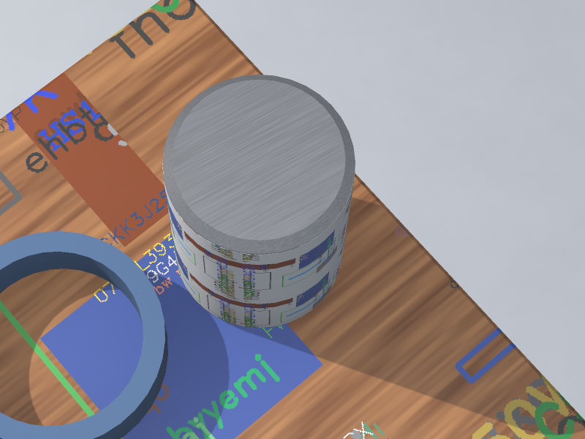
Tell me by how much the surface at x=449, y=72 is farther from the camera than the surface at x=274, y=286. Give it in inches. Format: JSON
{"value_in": 43.0}
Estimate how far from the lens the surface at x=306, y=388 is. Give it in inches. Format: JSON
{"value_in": 27.6}
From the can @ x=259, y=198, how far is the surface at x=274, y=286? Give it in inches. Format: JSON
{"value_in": 2.0}
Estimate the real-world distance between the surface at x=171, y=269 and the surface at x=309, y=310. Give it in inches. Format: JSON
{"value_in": 2.5}
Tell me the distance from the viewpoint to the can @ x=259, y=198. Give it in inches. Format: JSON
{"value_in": 24.1}
